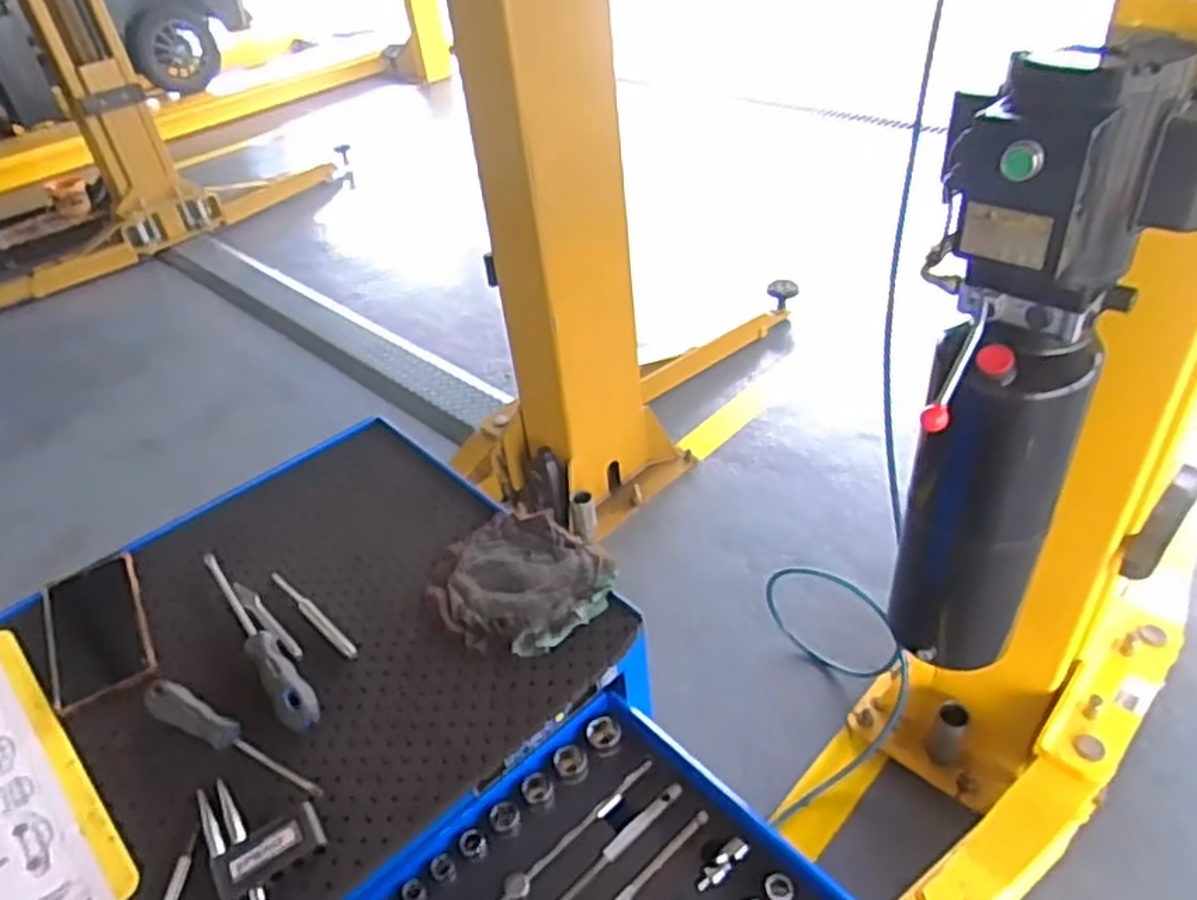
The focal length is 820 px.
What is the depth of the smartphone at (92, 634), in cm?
76.6
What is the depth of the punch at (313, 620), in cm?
75.5
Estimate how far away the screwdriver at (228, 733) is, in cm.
64.4
